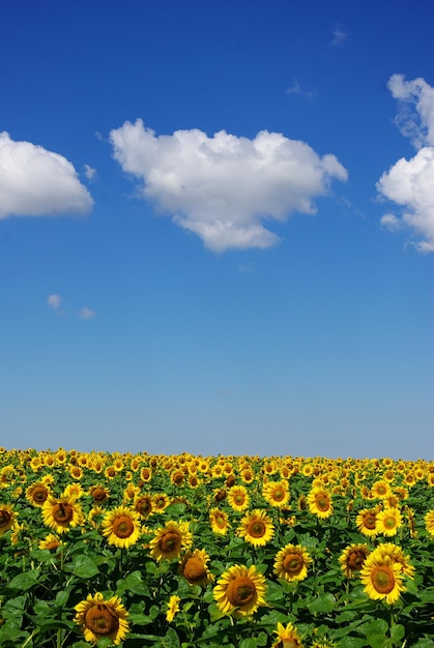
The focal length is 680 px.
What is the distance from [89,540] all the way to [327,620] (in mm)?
3361

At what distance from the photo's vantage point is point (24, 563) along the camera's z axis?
7621mm

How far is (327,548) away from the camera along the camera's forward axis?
9.73 m

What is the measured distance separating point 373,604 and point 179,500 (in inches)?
170

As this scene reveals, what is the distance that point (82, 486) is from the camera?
52.9ft

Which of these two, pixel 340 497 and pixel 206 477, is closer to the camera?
pixel 340 497

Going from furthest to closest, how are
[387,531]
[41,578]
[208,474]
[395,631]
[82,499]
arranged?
[208,474]
[82,499]
[387,531]
[41,578]
[395,631]

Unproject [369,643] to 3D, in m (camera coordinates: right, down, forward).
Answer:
(1.22, 2.56, 5.48)

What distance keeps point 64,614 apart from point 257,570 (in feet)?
6.33

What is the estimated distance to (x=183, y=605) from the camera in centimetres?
670

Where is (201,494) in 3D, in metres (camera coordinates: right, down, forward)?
(-0.28, 3.12, 12.55)

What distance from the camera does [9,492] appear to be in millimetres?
14359

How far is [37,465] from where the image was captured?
18.6 meters

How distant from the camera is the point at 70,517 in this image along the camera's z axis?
7.60 meters

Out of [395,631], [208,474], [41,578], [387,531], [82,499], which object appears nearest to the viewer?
[395,631]

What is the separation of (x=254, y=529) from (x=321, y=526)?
193 cm

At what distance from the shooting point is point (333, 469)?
2023 centimetres

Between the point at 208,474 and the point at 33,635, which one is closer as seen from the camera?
the point at 33,635

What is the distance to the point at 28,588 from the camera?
6.54 metres

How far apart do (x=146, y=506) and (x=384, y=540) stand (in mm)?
3987

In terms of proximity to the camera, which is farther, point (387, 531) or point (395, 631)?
point (387, 531)

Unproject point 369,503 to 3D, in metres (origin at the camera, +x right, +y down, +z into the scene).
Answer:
(3.07, 3.63, 13.81)

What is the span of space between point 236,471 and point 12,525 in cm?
1095
